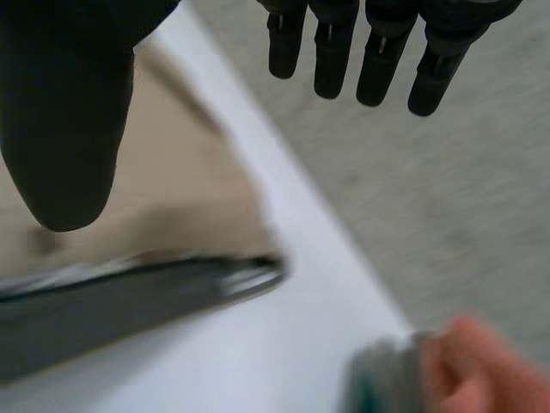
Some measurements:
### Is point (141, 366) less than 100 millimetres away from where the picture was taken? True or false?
False

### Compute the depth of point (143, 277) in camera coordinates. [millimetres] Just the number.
247

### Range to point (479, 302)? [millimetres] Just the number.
557

